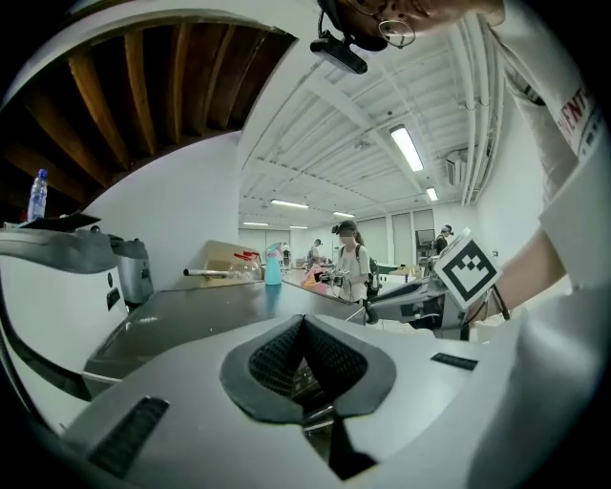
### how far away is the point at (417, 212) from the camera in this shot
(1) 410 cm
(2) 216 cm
(1) 410 cm

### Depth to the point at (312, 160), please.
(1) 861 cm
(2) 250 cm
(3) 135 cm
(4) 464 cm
(2) 250 cm

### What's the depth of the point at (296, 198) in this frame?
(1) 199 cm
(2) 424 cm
(2) 424 cm

